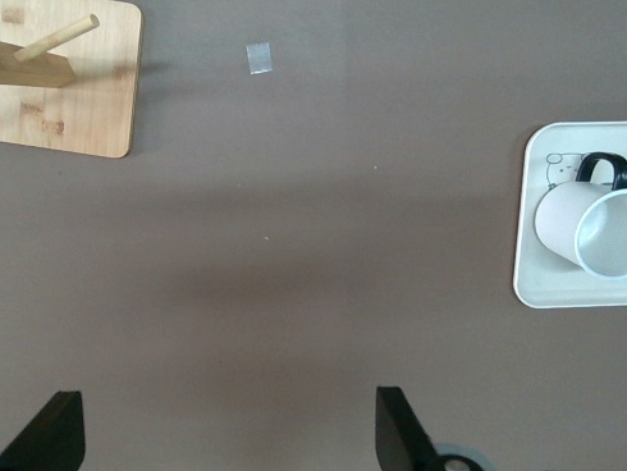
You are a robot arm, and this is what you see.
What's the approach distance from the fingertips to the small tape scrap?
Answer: 37.9 centimetres.
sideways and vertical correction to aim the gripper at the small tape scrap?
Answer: 0.3 centimetres to the right / 19.9 centimetres up.
